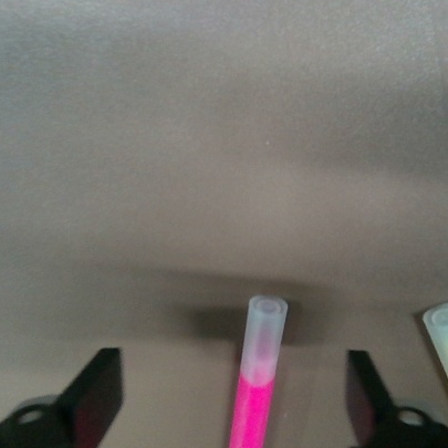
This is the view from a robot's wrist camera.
Question: If the end effector travels 5 cm straight along where it's pointed, does it stop short of the pink marker at <257, 406>? (yes/no)
Answer: No.

Question: What's the lateral misalignment of the pink marker at <257, 406> relative to the jaws (centimetres)? Number only. Count left as positive.
Answer: -0.9

Question: camera image wise should i go up or down to be aiming at the pink marker at <257, 406>
Answer: down

